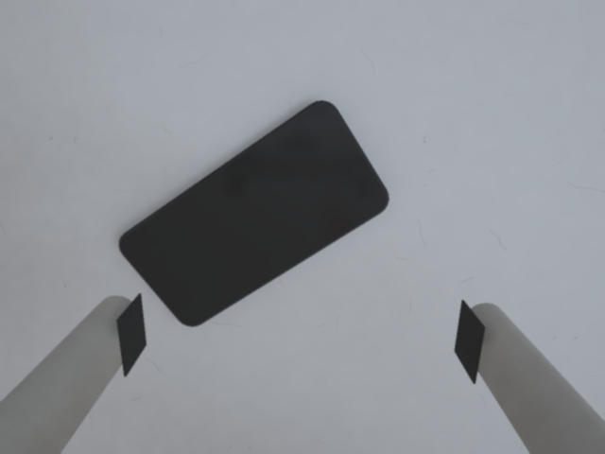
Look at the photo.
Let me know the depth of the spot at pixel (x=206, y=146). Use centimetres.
Roughly 24.2cm
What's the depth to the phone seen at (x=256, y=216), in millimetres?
Roughly 247mm
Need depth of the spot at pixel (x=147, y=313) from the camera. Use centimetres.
Roughly 27.5cm
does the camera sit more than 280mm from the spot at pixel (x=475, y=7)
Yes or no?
No
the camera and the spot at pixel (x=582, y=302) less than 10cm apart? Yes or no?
No
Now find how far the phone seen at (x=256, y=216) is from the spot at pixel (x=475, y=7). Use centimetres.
Roughly 16.6cm
